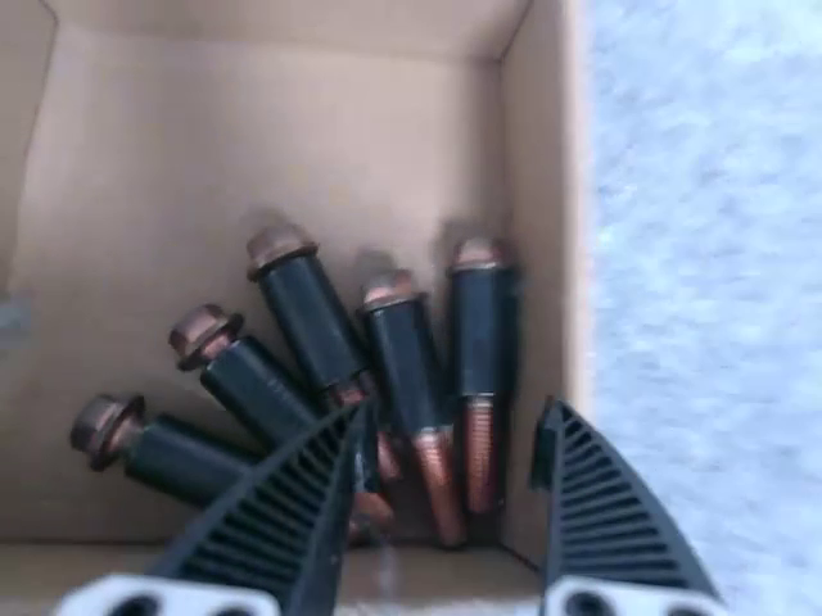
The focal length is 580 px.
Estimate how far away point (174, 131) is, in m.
0.179
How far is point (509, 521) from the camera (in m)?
0.163
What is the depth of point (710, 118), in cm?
20.3
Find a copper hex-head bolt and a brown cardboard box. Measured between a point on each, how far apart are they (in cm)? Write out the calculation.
Copper hex-head bolt: at (109, 422), depth: about 14.9 cm
Brown cardboard box: at (170, 125), depth: about 17.9 cm
Difference in the image plane: about 8.6 cm
Depth difference = 17.9 - 14.9 = 3.0 cm
Distance = sqrt(difference in the image plane^2 + depth difference^2) = sqrt(8.6^2 + 3.0^2) = 9.1 cm
